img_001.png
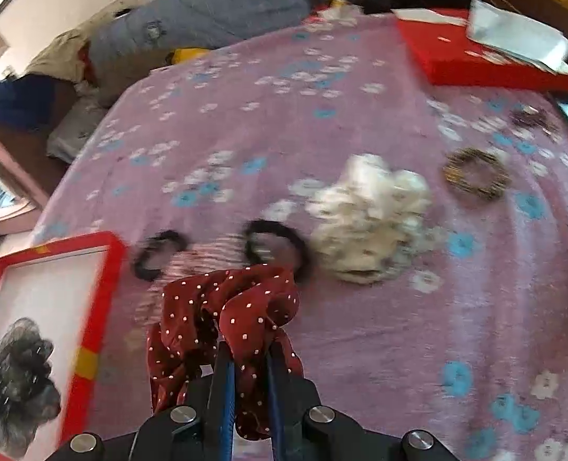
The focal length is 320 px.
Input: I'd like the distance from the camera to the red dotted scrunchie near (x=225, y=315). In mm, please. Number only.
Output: 107
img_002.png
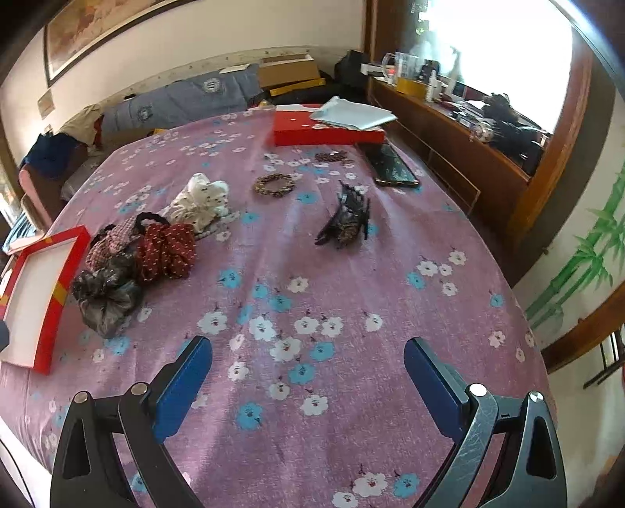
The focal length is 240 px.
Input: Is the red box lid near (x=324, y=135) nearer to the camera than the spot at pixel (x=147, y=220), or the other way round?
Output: spot at pixel (x=147, y=220)
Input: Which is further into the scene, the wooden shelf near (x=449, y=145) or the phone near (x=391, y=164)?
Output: wooden shelf
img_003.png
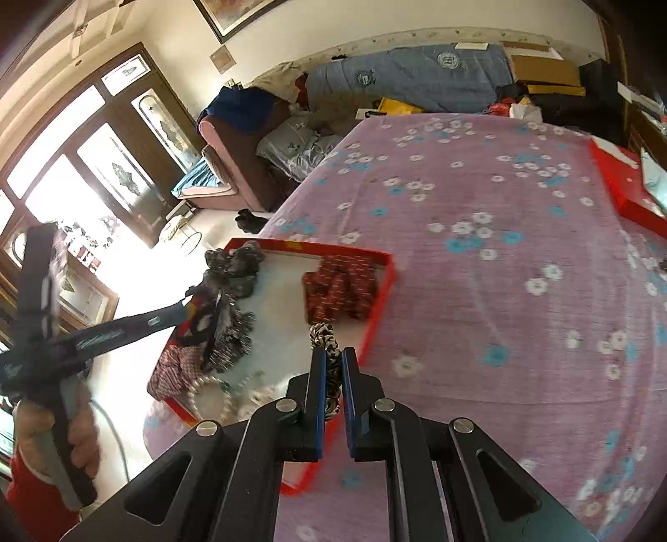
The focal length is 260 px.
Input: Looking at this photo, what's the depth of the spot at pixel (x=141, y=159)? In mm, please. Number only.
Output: 2311
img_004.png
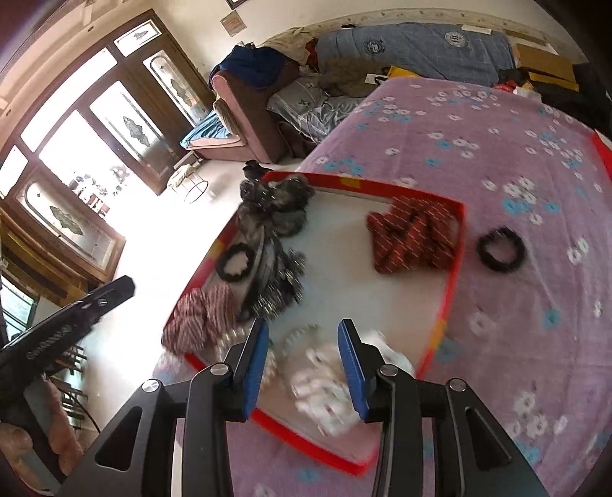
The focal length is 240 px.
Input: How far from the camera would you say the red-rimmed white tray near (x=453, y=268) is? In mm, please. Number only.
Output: 178
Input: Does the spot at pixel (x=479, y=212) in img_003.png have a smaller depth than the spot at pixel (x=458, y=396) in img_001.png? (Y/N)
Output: N
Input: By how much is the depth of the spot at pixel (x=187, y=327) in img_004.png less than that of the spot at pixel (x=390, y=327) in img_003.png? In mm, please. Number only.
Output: 37
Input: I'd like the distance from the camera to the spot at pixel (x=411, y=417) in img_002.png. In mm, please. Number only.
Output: 162
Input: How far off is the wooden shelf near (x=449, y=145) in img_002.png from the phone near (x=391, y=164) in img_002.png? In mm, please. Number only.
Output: 249
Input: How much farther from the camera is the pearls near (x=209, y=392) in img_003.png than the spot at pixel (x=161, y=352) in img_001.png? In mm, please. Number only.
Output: 152
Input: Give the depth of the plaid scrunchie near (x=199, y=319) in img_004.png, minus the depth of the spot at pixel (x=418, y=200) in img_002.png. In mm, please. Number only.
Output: -108
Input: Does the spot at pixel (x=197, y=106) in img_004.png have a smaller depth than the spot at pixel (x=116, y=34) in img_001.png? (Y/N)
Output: N
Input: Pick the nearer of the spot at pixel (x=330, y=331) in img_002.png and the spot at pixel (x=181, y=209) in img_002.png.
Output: spot at pixel (x=330, y=331) in img_002.png
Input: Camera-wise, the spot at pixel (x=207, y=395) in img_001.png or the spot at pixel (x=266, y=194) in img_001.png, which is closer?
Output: spot at pixel (x=207, y=395) in img_001.png
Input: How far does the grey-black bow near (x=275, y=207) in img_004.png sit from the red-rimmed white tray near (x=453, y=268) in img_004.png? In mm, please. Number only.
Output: 192
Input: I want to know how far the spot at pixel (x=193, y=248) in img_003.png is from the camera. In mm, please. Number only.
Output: 2227
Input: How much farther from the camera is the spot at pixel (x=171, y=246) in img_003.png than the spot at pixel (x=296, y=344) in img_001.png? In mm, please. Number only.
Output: 2291
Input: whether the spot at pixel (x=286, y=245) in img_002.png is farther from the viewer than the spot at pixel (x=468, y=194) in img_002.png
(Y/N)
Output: N
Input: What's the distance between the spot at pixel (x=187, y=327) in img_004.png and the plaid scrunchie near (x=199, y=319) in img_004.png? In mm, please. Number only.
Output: 16
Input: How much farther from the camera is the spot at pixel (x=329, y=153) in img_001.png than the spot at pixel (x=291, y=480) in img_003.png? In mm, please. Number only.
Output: 122
